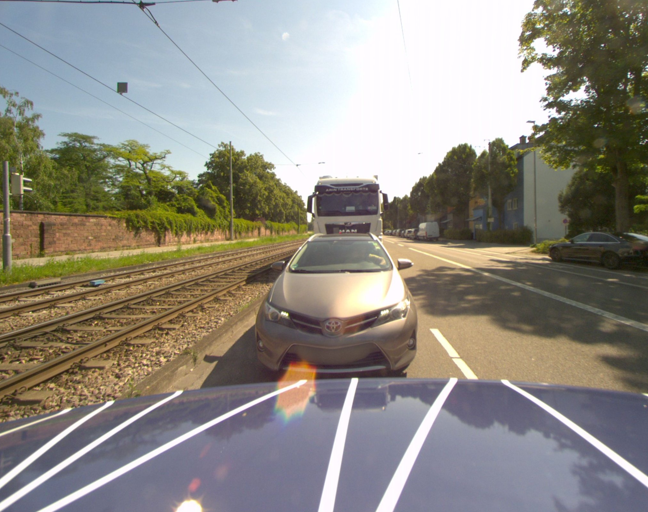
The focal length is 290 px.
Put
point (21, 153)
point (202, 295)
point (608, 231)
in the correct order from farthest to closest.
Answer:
point (21, 153), point (608, 231), point (202, 295)

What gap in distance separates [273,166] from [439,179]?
122ft

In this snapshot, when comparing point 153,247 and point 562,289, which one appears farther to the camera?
point 153,247

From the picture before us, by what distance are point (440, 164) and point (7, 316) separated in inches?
1677

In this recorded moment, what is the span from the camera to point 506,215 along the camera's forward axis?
32.3 meters

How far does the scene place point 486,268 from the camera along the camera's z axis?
10854 mm

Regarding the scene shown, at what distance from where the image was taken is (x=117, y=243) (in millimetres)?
19174

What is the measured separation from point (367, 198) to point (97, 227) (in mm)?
16001

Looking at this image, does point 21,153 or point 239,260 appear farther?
point 21,153

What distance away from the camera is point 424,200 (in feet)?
191

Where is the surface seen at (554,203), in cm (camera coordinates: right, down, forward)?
(2432, -547, 2794)

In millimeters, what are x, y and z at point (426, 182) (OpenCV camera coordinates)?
(18626, -13179, 49905)

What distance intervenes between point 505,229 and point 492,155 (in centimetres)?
791

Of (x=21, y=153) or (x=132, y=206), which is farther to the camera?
(x=132, y=206)

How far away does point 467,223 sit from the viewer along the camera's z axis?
43.9 m

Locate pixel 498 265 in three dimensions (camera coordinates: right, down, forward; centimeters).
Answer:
(755, 43, 1191)

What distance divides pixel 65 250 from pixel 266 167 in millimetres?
51711

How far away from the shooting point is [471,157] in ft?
121

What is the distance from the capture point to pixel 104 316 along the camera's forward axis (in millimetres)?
6120

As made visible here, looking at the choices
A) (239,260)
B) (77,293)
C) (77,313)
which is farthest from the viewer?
(239,260)

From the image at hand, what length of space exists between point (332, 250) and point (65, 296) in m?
8.09

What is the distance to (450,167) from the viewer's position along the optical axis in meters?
37.8

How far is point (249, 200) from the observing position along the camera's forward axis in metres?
49.6
